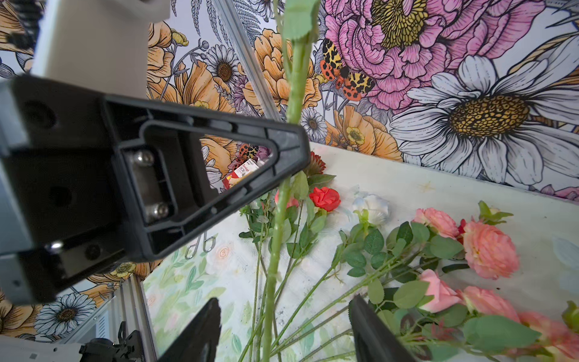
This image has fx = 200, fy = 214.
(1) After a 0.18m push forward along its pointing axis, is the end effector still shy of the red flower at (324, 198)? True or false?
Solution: True.
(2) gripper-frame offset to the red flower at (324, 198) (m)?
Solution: 0.096m to the right; 0.154m down; 0.377m forward.
